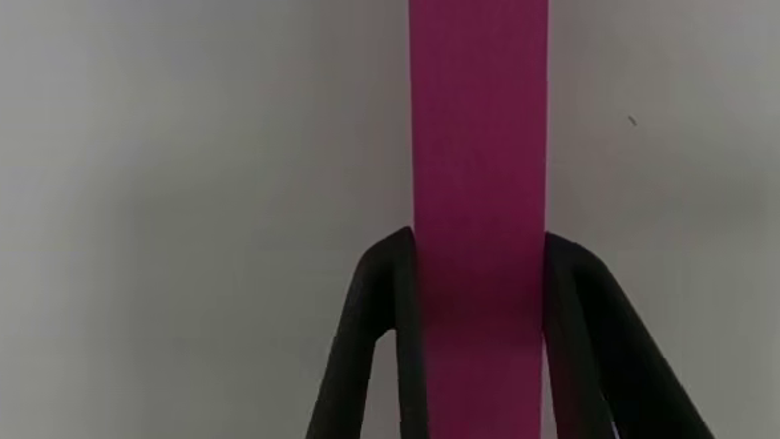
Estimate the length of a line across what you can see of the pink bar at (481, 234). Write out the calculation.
Physical size ≈ 1.7 cm
Edge pixels: (413, 234), (545, 234)
Size in pixels = 545 − 413 = 132 px
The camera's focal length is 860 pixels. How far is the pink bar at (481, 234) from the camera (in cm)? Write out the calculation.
Distance = focal length × physical size ÷ size in pixels = 860 × 1.7 ÷ 132 = 11.1 cm
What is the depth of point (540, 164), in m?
0.11
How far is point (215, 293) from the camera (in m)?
0.14
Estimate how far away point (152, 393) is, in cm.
14.0
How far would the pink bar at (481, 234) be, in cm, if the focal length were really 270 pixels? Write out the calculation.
Distance = focal length × physical size ÷ size in pixels = 270 × 1.7 ÷ 132 = 3.5 cm
